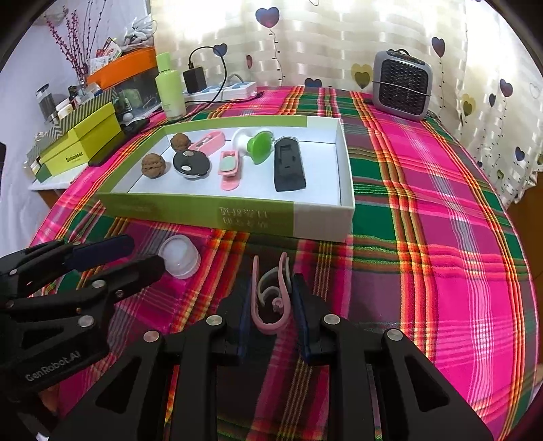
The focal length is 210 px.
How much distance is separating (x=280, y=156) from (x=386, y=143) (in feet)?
0.527

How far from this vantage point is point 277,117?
0.711 feet

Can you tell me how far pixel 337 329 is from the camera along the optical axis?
0.071m

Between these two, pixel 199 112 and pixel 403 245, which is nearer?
pixel 403 245

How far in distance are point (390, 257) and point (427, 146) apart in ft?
0.777

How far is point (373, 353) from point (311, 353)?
2.5 cm

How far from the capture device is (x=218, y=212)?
142 mm

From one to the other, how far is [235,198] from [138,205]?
99 mm

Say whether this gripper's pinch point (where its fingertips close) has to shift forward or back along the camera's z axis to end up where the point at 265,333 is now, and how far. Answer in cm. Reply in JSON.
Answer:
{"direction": "back", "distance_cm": 2.6}

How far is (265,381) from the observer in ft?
0.299

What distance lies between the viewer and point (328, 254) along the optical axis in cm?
13.9

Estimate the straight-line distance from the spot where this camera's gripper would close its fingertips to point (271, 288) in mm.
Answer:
10

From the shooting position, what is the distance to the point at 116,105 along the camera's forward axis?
43.9 cm

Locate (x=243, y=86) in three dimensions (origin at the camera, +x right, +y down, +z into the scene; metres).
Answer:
(-0.058, -0.314, 0.387)

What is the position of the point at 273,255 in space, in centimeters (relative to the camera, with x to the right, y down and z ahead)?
(0.3, 1.9, 14.3)

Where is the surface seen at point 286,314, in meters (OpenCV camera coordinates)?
(0.009, 0.046, 0.103)

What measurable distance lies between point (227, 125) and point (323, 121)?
0.117 metres

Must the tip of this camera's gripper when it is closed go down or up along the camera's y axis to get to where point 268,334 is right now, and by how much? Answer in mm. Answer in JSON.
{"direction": "down", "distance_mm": 25}

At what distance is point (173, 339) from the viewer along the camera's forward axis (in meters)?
0.069

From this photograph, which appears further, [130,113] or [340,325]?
[130,113]

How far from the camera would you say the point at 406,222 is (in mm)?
149

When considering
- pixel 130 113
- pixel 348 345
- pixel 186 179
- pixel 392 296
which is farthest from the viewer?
pixel 130 113

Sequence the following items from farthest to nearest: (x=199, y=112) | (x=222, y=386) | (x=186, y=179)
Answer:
1. (x=199, y=112)
2. (x=186, y=179)
3. (x=222, y=386)

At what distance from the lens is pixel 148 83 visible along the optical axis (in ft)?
1.462

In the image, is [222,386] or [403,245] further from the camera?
[403,245]

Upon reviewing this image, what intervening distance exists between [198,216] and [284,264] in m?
0.075

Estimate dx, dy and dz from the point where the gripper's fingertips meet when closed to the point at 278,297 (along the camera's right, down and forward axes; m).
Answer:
(0.004, 0.004, -0.013)
